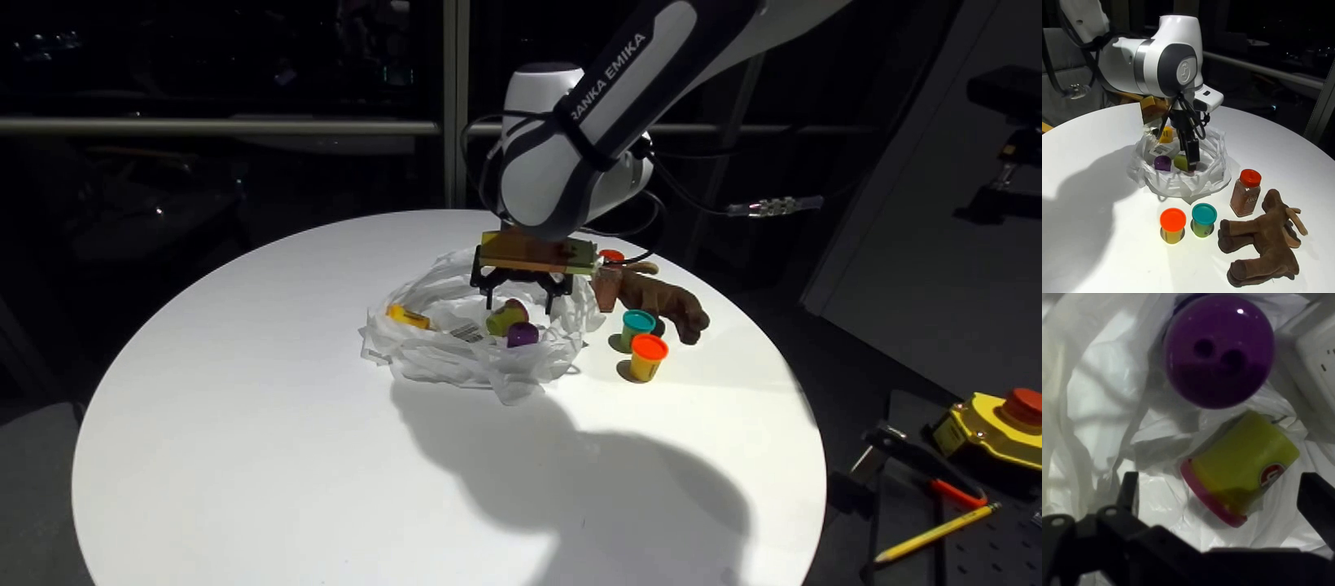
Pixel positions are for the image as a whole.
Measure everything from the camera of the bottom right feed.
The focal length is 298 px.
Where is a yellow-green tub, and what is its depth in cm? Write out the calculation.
Position in the image: (1242, 464)
Edges: (1203, 503), (1278, 428)
Apparent size = sqrt((1278 - 1203)^2 + (503 - 428)^2) = 106 px
Physical size: about 5.6 cm
Depth = focal length * physical size / apparent size = 298 * 5.6 / 106 = 15.7 cm
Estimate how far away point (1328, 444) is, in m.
0.194
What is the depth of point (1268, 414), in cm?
17.9
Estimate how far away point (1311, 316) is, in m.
0.144
